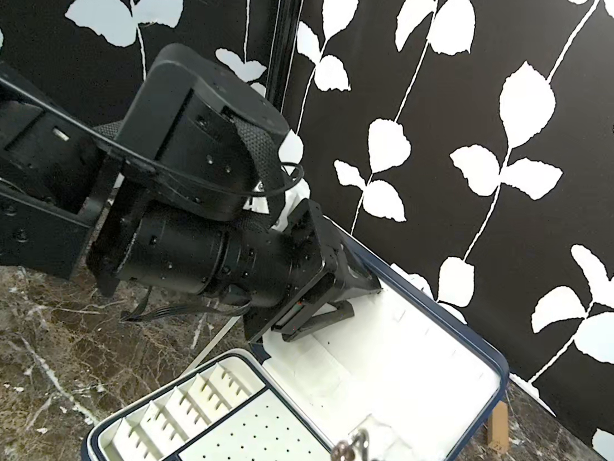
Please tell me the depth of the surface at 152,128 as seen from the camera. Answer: 17.3 centimeters.
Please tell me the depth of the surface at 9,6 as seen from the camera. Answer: 56.8 centimeters.
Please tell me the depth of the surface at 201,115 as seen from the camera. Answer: 17.1 centimeters.
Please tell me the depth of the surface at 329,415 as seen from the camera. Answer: 36.5 centimeters.
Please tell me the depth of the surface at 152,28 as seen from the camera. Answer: 68.3 centimeters.
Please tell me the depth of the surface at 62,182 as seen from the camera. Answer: 19.5 centimeters.
